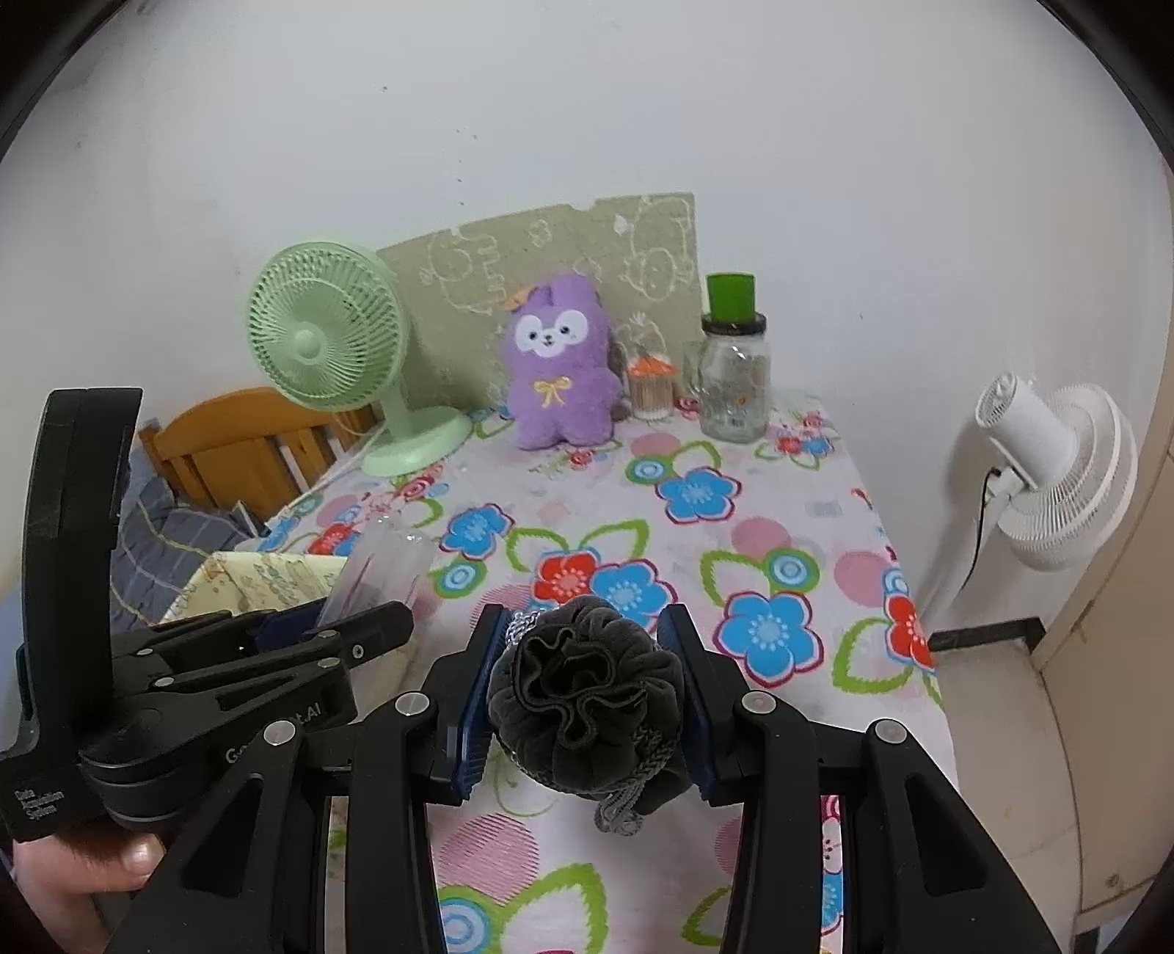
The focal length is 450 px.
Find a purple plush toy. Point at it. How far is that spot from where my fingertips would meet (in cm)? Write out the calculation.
Where the fingertips would meet: at (586, 627), depth ≈ 12.9 cm
Purple plush toy: at (564, 392), depth ≈ 50.8 cm
Ahead = object depth - fingertip depth = 50.8 - 12.9 = 37.9 cm
Right of the fingertips ≈ -2.2 cm
Down from the fingertips ≈ -16.3 cm
Distance = √(ahead² + right² + down²) = √(37.9² + (-2.2)² + (-16.3)²) = 41.3 cm
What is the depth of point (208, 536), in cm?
79.4
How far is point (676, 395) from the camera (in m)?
0.595
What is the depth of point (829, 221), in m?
0.429
